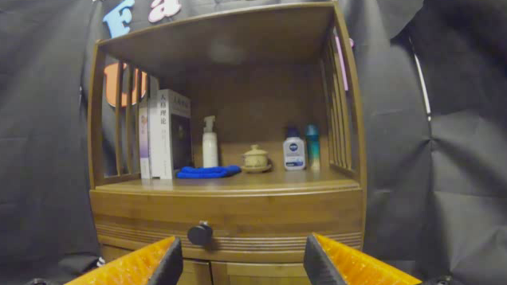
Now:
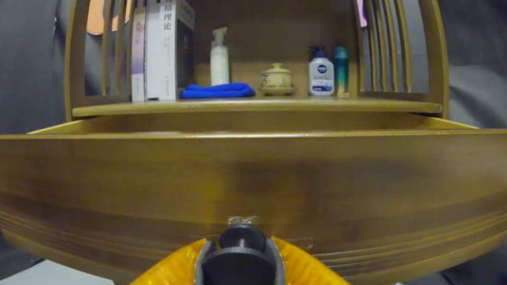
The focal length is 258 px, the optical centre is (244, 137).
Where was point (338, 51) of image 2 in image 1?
[309, 129]
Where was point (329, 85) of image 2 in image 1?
[300, 160]
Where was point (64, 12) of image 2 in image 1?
[86, 83]
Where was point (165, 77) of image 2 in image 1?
[164, 162]
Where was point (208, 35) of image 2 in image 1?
[201, 121]
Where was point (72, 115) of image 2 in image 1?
[94, 188]
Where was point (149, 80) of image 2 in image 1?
[153, 163]
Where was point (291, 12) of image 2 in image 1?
[268, 95]
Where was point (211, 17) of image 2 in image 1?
[205, 102]
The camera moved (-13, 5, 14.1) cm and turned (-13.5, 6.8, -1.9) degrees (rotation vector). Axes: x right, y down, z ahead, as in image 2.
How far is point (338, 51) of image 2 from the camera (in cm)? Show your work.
In image 1: (309, 129)
Lens distortion: too large to triangulate
Estimated depth ≈ 57.5 cm
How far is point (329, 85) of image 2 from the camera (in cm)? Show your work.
In image 1: (300, 160)
Lens distortion: too large to triangulate
Estimated depth ≈ 58.6 cm
